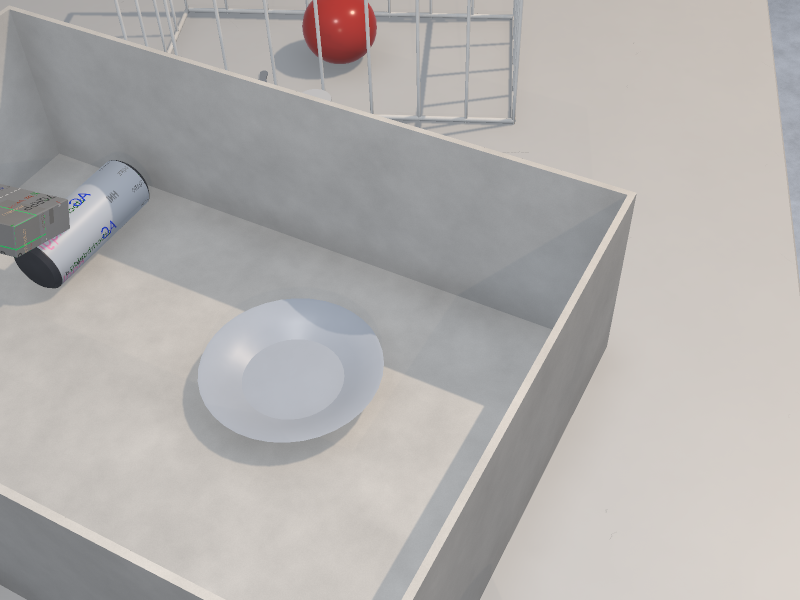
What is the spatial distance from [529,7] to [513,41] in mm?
89

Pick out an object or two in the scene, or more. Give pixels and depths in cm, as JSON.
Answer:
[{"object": "can", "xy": [87, 223], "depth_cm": 89.2}]

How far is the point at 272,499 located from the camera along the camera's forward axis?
74.1 cm

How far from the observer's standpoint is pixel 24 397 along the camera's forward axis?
81.3 cm

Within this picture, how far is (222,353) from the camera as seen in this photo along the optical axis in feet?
2.694

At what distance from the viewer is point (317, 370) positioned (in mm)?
819

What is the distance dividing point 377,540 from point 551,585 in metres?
0.126

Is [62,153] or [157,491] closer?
[157,491]

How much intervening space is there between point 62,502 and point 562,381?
15.01 inches

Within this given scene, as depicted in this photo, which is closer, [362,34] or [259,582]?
[259,582]

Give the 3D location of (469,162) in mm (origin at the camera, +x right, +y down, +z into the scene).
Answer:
(54, -106, 766)

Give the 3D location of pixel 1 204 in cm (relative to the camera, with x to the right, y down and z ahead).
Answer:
(-33.8, -8.1, 84.4)

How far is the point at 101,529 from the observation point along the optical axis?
2.385 feet

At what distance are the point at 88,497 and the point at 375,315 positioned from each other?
0.914 feet

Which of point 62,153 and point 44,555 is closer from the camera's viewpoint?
point 44,555

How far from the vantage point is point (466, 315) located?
2.830 feet

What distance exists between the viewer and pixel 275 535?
0.720 m

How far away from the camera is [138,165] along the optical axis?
979 millimetres
